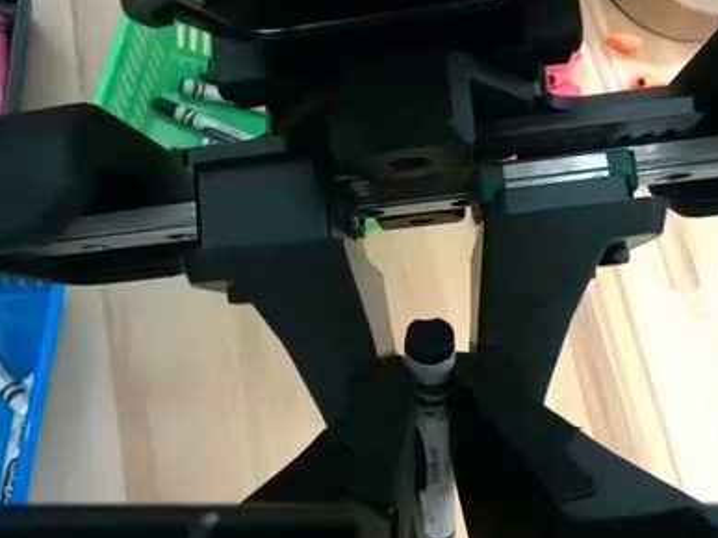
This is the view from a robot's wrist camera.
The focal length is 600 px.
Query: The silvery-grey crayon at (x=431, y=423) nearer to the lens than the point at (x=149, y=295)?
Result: Yes
